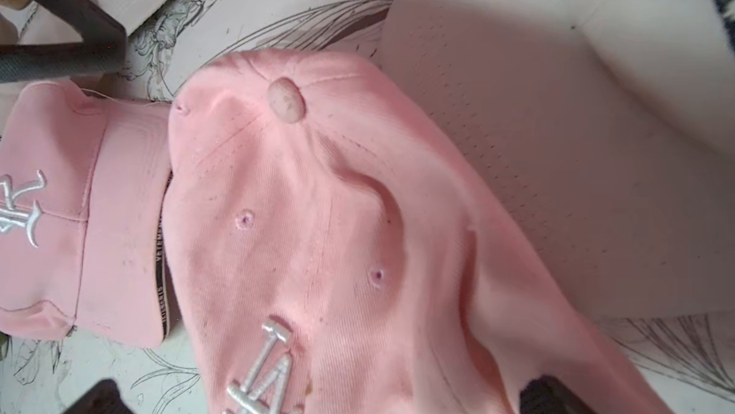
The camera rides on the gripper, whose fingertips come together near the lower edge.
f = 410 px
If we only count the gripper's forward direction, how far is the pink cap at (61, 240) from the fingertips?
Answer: approximately 0.158 metres
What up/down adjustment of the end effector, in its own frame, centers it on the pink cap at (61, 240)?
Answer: down 0.072 metres
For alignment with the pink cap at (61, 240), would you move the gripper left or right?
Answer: left
